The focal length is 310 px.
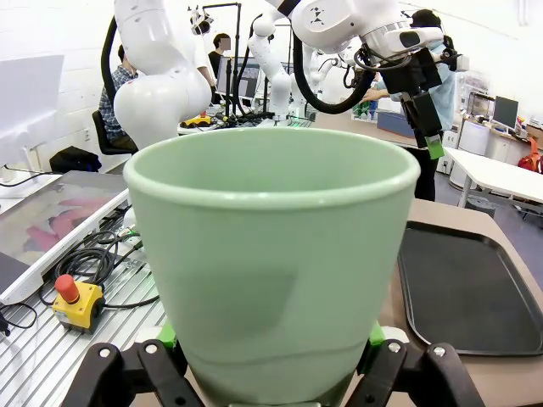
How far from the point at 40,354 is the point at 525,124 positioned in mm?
4947

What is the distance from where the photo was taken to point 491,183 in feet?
3.263

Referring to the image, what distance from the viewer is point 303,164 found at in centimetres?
12.3

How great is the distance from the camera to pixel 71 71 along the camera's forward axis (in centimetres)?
217.0

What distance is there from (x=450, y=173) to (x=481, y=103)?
1.432 m

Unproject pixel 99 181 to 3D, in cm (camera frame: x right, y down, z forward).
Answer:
(-57.5, -9.5, 90.1)

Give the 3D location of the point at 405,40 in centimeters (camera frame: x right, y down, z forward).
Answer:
(18.9, -24.4, 36.7)

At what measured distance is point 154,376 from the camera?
0.079m

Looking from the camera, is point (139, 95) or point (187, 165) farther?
point (139, 95)

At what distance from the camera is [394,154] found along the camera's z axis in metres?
0.091

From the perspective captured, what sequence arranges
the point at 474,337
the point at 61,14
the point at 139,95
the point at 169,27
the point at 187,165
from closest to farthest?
the point at 187,165 < the point at 474,337 < the point at 139,95 < the point at 169,27 < the point at 61,14

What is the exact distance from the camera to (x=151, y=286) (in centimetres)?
58.8

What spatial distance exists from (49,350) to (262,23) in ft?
5.371

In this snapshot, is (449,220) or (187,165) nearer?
(187,165)

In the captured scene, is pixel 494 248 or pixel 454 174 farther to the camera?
pixel 454 174

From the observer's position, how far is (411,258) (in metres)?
0.501

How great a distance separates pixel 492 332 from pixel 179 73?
73.0 centimetres

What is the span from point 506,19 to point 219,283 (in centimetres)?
583.1

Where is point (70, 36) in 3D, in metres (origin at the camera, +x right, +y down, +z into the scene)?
(-1.826, -1.564, 2.007)

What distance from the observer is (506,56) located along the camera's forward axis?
3.455 metres

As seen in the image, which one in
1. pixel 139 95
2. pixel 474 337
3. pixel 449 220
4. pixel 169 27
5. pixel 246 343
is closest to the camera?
pixel 246 343

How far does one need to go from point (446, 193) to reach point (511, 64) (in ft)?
9.208

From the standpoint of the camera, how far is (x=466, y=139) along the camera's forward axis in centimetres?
318.4
